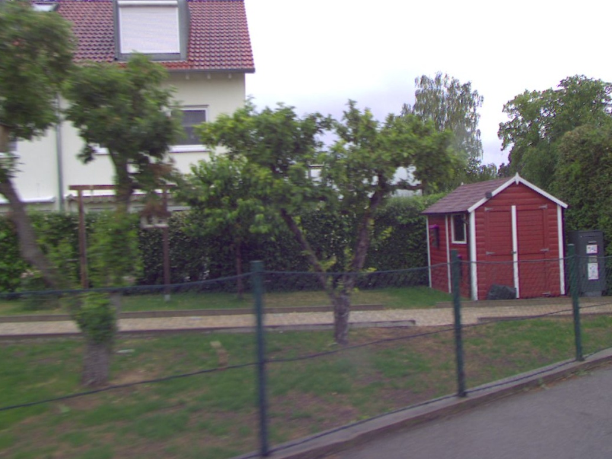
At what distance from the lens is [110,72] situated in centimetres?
551

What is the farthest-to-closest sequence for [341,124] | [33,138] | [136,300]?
[136,300], [341,124], [33,138]

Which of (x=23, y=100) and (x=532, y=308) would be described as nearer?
(x=23, y=100)

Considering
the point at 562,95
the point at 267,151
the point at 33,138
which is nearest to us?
the point at 33,138

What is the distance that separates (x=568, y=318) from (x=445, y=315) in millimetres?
1787

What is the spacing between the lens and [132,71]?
18.3 feet

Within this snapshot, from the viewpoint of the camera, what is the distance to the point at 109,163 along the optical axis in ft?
53.9

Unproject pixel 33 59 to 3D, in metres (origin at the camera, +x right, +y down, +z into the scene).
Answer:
(-2.44, -1.47, 5.25)

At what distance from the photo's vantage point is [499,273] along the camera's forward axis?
1109 cm

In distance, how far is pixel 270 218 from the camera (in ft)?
37.4

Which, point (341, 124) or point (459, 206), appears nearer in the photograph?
point (341, 124)

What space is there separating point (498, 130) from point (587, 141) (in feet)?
207

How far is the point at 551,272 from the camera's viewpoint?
36.7ft

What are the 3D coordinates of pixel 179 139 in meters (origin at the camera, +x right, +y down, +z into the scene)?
(-1.18, -0.82, 5.52)

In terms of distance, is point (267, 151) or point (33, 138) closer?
point (33, 138)

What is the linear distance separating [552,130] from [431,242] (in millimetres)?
56931

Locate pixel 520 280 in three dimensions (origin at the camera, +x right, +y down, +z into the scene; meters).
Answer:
(4.05, 0.92, 11.11)

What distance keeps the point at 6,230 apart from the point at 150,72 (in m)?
8.63

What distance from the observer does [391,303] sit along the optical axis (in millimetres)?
10819

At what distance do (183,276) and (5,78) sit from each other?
842 centimetres

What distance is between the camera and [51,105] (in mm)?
5611

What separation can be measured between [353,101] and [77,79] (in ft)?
11.4

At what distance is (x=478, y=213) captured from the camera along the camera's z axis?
1103 cm
